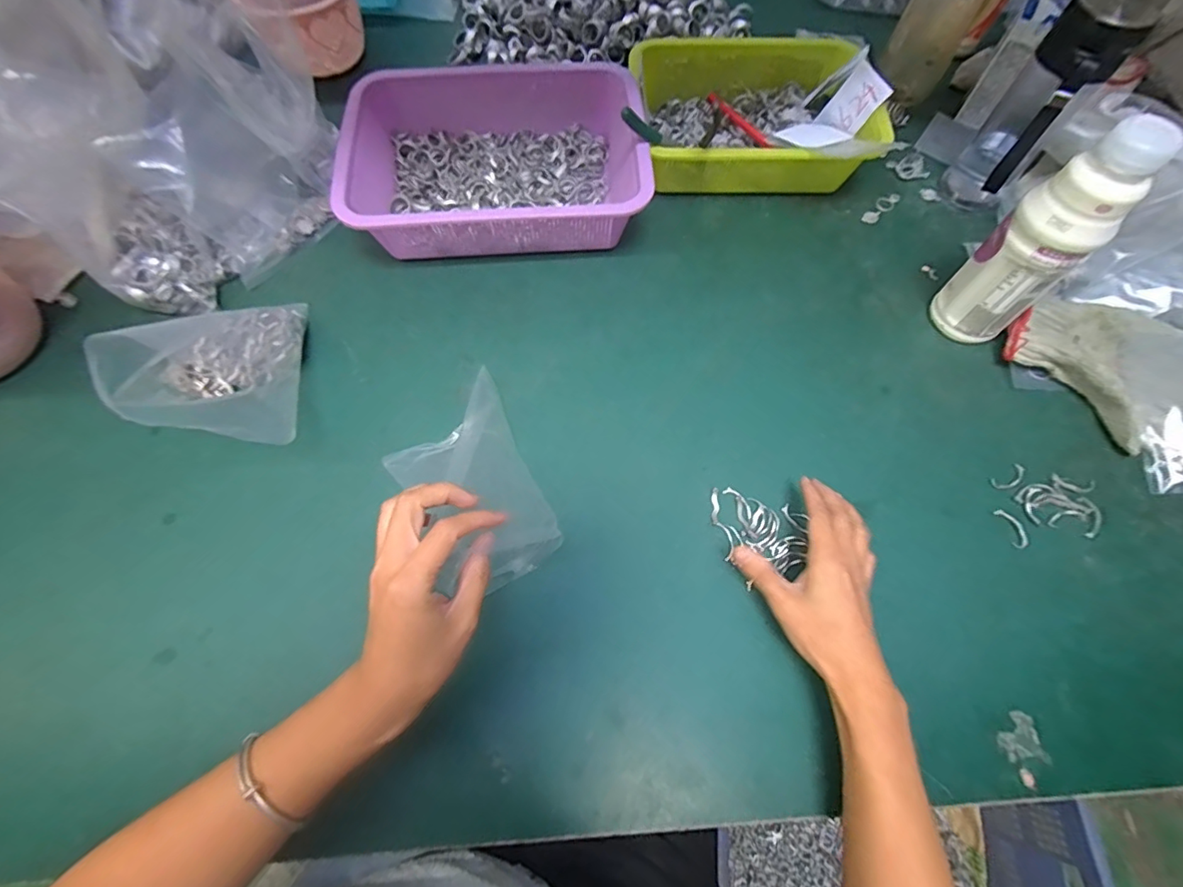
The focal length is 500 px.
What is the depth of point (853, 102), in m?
0.537
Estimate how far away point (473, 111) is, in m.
0.489
